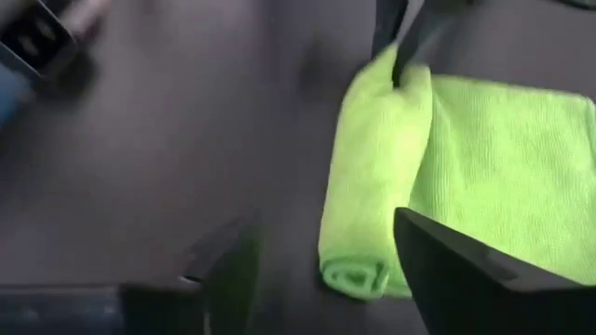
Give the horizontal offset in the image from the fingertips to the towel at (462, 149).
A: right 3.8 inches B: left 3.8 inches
A
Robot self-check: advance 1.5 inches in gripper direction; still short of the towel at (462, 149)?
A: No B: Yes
B
